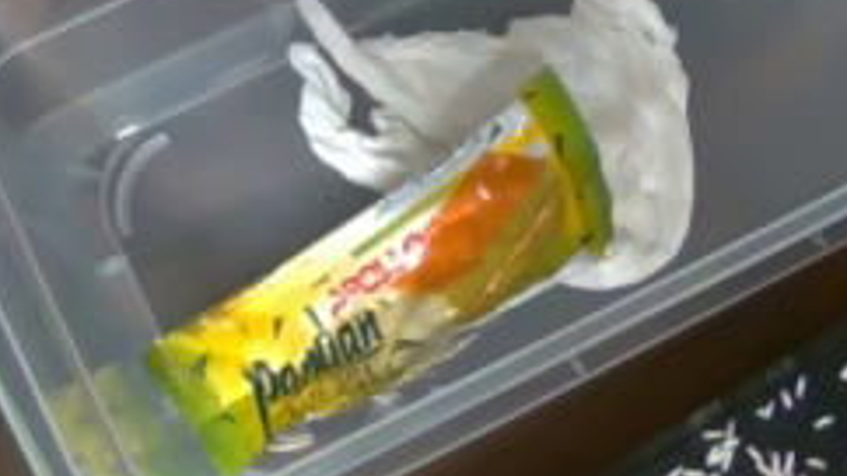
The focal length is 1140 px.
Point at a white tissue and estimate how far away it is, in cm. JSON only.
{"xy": [446, 75], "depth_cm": 31.9}
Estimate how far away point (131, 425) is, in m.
0.261
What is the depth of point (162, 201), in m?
0.332
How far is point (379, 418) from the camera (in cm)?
31.5
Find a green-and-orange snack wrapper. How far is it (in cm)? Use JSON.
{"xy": [369, 302], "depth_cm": 30.8}
